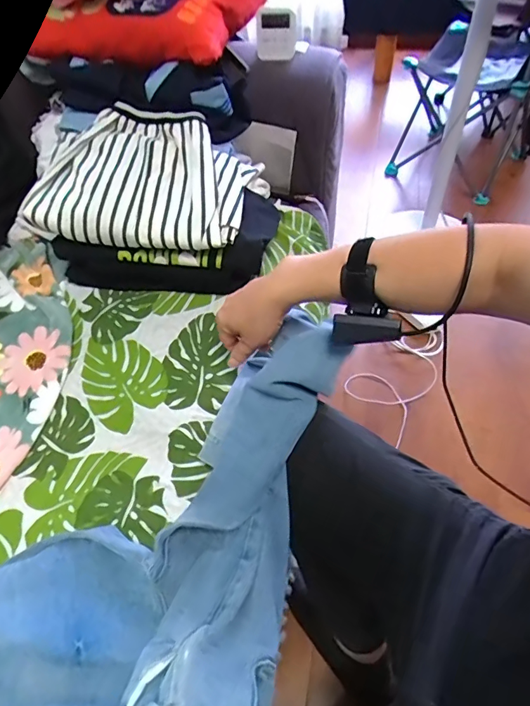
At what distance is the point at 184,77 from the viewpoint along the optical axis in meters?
0.678

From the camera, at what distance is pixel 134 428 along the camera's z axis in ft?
2.057

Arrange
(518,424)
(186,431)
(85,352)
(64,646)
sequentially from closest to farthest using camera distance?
(64,646) → (186,431) → (85,352) → (518,424)

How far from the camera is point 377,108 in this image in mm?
2151

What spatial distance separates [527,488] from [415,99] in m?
1.611

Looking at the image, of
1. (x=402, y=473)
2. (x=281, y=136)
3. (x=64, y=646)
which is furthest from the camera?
(x=281, y=136)

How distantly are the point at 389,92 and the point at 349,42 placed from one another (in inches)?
13.64

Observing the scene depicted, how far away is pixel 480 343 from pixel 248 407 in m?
0.811

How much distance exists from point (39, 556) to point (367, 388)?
2.875 ft

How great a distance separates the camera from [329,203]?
39.77 inches

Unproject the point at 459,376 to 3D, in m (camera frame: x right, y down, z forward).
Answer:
(0.503, 0.062, 1.164)

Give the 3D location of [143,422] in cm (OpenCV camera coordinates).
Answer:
(-16.9, 9.7, 62.6)

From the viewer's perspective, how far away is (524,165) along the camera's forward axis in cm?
183.4

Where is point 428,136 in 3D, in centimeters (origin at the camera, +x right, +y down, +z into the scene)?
(65.1, -86.4, 179.5)

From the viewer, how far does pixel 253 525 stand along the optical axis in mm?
521

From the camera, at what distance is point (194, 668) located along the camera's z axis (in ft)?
1.317

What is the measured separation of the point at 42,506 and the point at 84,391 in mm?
163

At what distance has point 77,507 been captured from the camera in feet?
1.907

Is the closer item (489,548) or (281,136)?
(489,548)

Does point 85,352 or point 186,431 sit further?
point 85,352

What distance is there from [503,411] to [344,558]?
2.434ft

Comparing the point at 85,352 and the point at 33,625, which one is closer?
the point at 33,625

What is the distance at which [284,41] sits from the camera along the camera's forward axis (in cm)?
84.0
